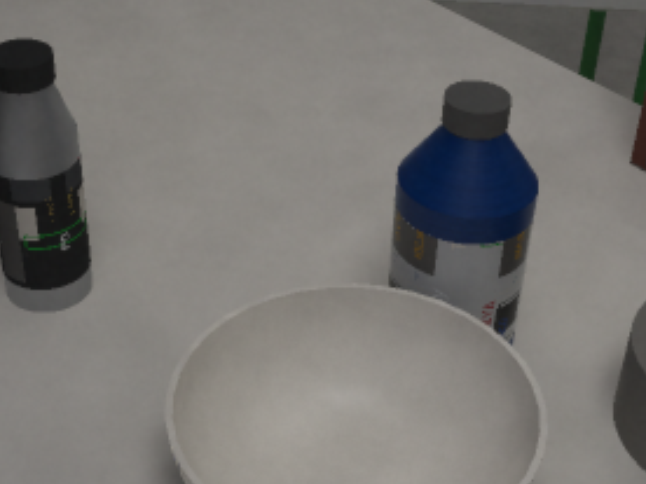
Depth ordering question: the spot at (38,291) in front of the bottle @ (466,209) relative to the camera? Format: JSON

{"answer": false}

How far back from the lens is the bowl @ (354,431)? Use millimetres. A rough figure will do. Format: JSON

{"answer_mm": 554}

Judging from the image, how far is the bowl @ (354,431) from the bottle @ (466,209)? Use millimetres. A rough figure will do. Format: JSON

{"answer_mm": 115}

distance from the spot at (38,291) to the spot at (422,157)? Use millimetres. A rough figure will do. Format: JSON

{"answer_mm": 211}

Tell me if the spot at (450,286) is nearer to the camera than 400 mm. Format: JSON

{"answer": false}

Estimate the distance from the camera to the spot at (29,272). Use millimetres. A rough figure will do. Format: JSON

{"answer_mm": 606}

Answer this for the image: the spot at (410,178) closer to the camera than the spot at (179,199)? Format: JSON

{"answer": true}

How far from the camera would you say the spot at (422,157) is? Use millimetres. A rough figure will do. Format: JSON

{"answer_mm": 544}

